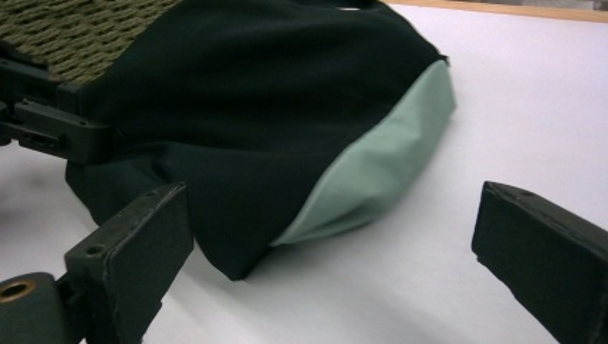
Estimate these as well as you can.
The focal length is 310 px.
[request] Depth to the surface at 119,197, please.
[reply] about 5.6 in
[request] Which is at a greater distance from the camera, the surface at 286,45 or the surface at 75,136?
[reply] the surface at 286,45
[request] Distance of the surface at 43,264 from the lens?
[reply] about 7.1 in
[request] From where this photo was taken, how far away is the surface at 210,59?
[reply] about 6.4 in
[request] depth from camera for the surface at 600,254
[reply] about 2.4 in
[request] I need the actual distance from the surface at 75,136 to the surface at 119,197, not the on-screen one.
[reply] about 1.4 in
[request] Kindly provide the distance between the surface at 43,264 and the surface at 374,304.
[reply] about 7.5 in
